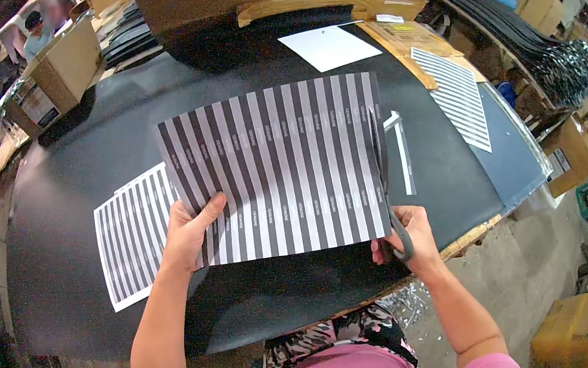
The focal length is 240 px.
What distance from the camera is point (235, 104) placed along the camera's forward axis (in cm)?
23.2

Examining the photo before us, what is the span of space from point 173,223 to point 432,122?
0.501 m

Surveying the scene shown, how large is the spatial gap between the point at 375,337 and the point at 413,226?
0.331 m

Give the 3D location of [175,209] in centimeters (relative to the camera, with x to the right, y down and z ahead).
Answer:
(-14.7, 3.1, 26.7)

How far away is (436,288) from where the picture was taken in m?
0.252

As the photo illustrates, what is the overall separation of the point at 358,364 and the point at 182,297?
0.321 m

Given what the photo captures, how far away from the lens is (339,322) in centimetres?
48.6

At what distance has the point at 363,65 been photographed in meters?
0.518

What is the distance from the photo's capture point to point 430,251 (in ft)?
0.821

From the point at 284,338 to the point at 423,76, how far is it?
27.72 inches

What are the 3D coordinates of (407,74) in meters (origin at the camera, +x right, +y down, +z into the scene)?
(0.279, -0.279, 0.500)

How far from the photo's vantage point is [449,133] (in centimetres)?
41.3

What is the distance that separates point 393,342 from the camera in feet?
1.334

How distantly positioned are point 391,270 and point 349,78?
25.9 cm

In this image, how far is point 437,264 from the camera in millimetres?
248

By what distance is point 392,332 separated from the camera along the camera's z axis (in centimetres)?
43.2

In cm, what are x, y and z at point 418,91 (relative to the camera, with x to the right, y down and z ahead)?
(29.1, -22.3, 47.5)
